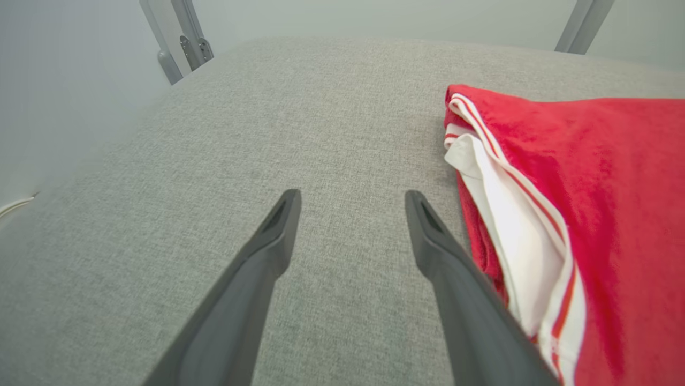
| Distance (the garment at [588, 214], pixel [142, 179]) | 29 centimeters |
| sensor-to-garment at [588, 214] distance | 13 centimeters |
| straight-line distance pixel [190, 251] to pixel [74, 256] | 8 centimeters |
